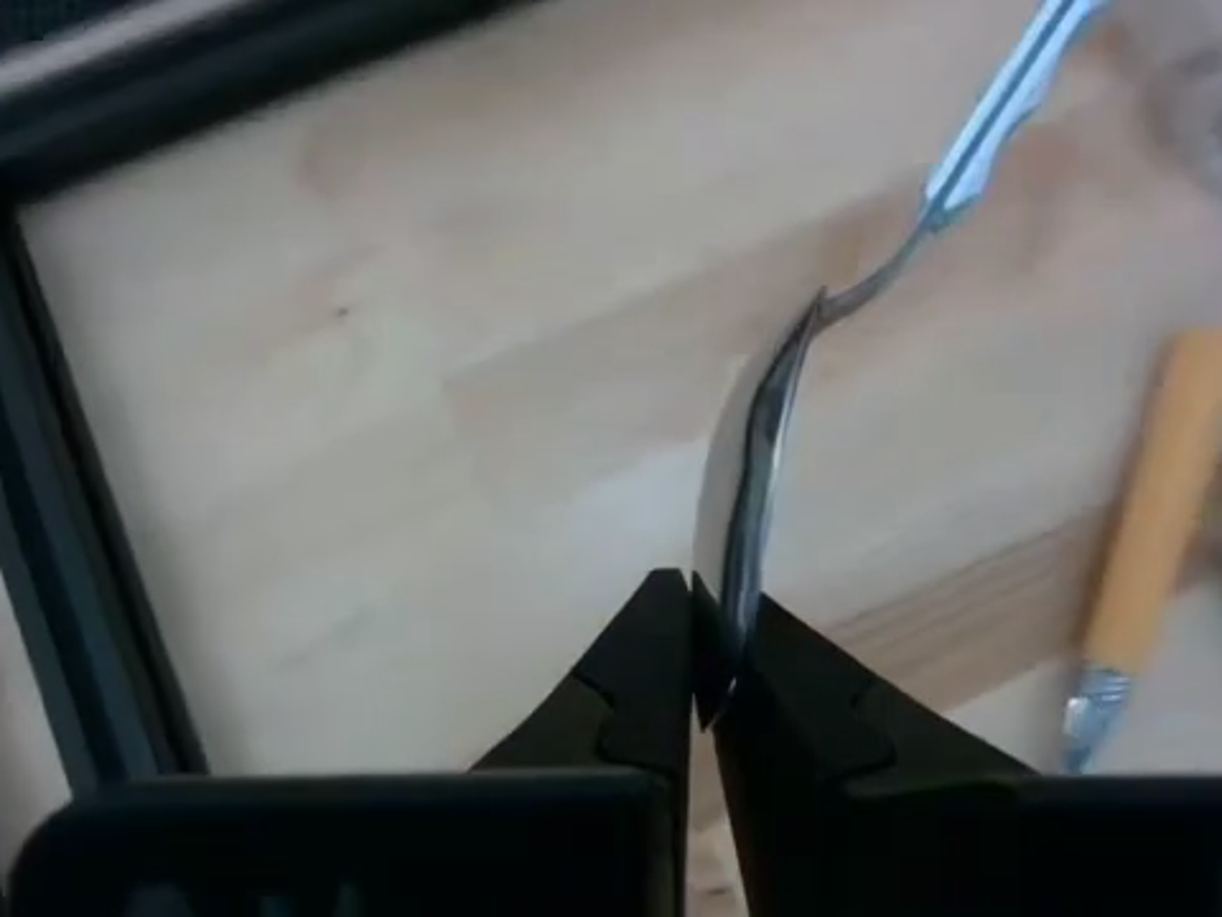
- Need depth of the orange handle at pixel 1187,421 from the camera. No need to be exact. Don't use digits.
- two hundred seventeen millimetres
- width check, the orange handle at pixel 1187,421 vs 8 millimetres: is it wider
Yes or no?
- yes
